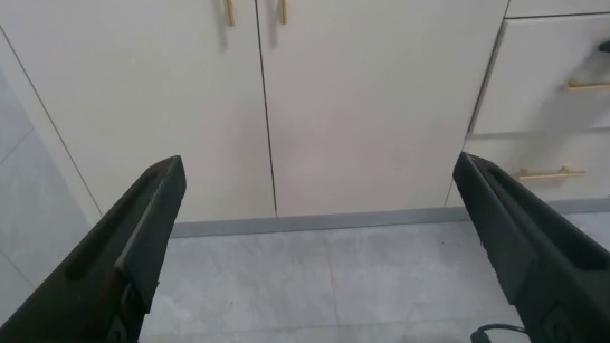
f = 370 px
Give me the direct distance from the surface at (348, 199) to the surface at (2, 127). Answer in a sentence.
Taking depth into account, the surface at (348, 199) and the surface at (2, 127) are 70.1 cm apart.
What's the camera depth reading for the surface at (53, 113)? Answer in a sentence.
Seen from the camera, the surface at (53, 113) lies at a depth of 66.8 cm.
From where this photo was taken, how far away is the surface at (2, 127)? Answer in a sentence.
In camera coordinates, the surface at (2, 127) has a depth of 59.8 cm.
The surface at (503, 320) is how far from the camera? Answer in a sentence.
In camera coordinates, the surface at (503, 320) has a depth of 83.2 cm.
